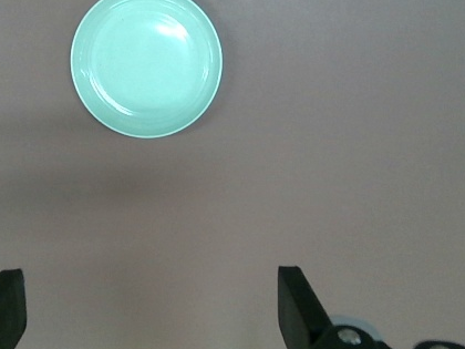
The sideways correction needed to align the end effector with the mint green plate seen at 146,50 is 1.2 in to the left.
To aim directly at the mint green plate seen at 146,50, the end effector must shift, in its own camera frame, up.
The along-axis distance from the fingertips to the mint green plate seen at 146,50 works out to 16.9 in.
